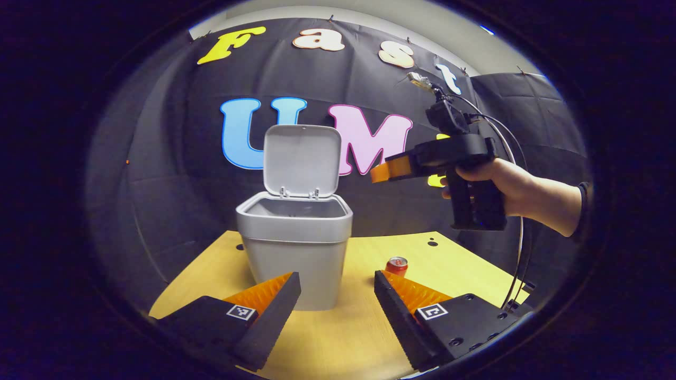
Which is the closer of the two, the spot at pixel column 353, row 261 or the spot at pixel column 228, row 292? It looks like the spot at pixel column 228, row 292 is nearer.
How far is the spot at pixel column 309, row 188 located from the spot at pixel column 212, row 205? About 0.505 m apart.
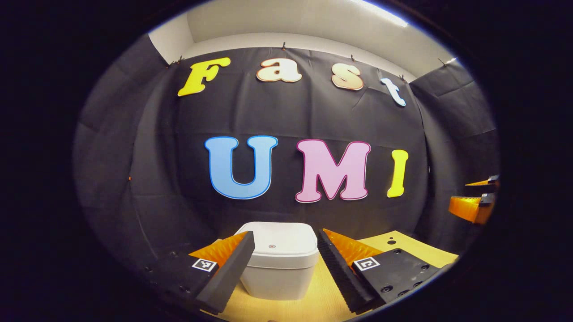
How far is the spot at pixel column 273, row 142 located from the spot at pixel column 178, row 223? About 0.756 m apart.
